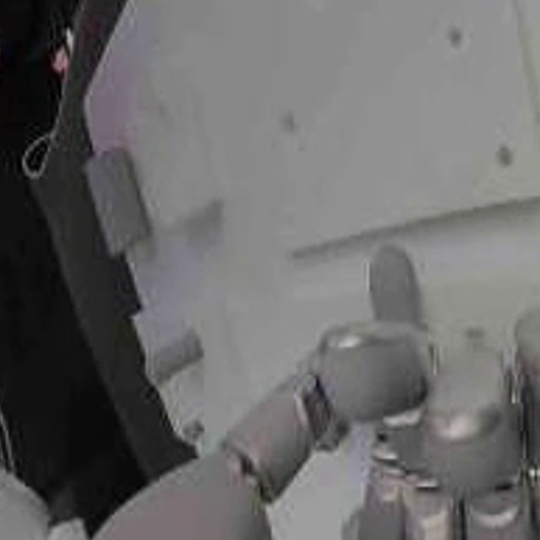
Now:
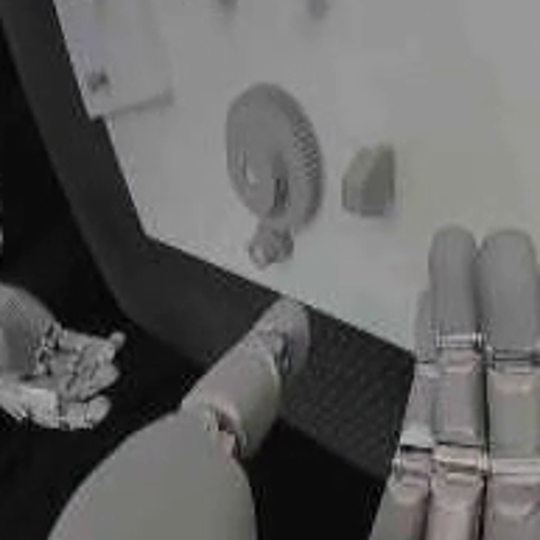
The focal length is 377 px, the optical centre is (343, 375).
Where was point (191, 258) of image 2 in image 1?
out of view
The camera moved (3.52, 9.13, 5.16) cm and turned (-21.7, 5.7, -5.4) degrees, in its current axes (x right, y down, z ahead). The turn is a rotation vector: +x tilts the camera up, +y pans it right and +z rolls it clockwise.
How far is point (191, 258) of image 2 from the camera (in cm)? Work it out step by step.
In image 1: out of view, so can't triangulate
Depth by eye ≈ 31.8 cm
